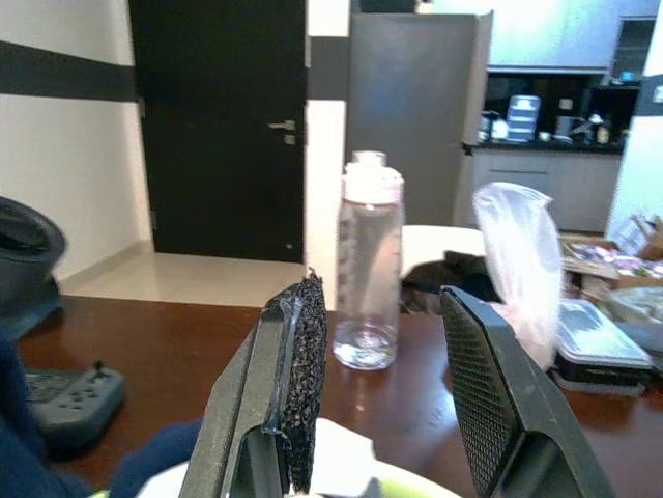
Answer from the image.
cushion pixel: not in this picture
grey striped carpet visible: no
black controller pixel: (63,398)
